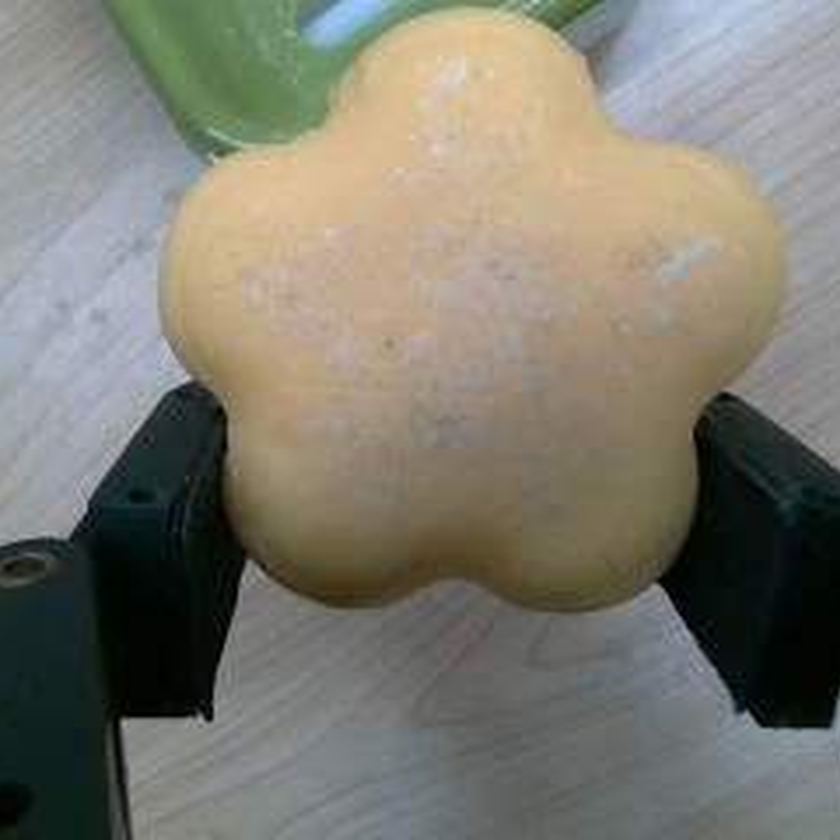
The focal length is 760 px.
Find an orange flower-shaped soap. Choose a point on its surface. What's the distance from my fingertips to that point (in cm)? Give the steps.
Where the fingertips would meet: at (432, 470), depth ≈ 11.4 cm
Orange flower-shaped soap: at (474, 278), depth ≈ 7.4 cm
Ahead = object depth − fingertip depth = 7.4 − 11.4 = -4.0 cm
Right of the fingertips ≈ 0.1 cm
Down from the fingertips ≈ -2.1 cm
Total distance = √(ahead² + right² + down²) = √((-4.0)² + 0.1² + (-2.1)²) = 4.5 cm
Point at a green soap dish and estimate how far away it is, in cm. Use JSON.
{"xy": [239, 61], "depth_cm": 14.1}
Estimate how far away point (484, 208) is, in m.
0.07
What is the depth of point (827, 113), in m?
0.14
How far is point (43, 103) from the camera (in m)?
0.15
